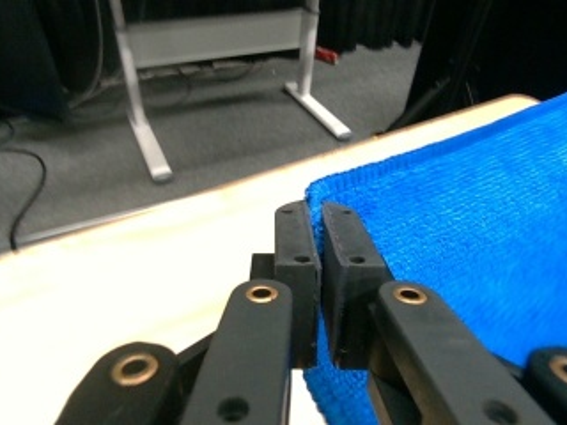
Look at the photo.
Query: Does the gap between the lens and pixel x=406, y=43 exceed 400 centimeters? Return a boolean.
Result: false
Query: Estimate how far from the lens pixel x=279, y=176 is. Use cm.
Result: 38.4 centimeters
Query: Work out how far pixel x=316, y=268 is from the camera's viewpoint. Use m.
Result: 0.080 meters
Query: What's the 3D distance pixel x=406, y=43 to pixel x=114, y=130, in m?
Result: 1.857 meters
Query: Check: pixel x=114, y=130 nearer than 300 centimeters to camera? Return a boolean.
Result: true
